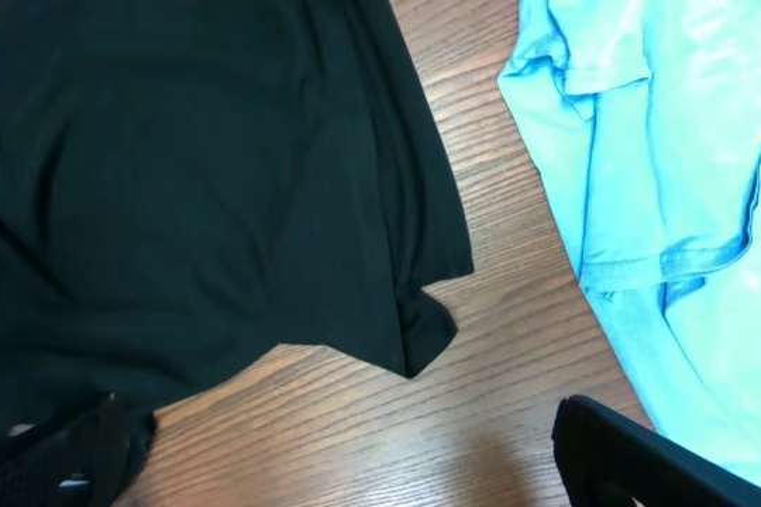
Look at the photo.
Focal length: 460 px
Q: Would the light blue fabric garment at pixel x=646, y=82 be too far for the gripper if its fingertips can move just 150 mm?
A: yes
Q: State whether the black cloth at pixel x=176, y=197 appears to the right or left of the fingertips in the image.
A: left
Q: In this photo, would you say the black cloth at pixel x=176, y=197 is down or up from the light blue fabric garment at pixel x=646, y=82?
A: down
